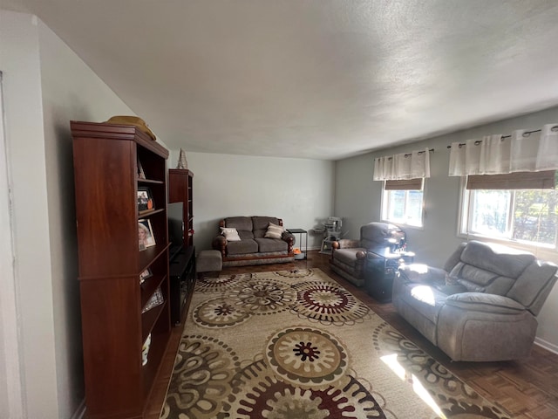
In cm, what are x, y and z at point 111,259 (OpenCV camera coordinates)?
(-99, 30, 135)

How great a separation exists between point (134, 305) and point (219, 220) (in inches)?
162

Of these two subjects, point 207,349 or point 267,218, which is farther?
point 267,218

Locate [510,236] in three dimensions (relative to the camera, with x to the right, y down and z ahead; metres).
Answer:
(2.69, 0.31, 2.66)

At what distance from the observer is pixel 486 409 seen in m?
1.58

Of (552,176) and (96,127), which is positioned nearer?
(96,127)

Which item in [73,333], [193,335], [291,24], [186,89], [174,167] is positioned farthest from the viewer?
[174,167]

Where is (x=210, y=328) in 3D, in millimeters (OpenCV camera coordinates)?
(-743, 1292, 2480)

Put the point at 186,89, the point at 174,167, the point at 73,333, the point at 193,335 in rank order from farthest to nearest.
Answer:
1. the point at 174,167
2. the point at 193,335
3. the point at 186,89
4. the point at 73,333

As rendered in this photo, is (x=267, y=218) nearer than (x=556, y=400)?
No

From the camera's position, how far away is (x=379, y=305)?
3109 mm

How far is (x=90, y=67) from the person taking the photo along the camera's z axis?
1.64 meters

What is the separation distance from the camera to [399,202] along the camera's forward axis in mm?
4266

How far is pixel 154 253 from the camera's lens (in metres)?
1.77

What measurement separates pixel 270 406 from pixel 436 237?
10.5 ft

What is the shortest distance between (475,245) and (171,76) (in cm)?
354

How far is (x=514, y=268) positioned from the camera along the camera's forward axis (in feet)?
7.22

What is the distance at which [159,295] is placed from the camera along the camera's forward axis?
2.12m

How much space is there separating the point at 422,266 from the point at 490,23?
240cm

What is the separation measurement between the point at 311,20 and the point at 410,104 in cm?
154

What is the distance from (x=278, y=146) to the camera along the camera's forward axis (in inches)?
173

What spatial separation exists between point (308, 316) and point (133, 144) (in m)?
2.48

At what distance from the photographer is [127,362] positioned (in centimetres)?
143
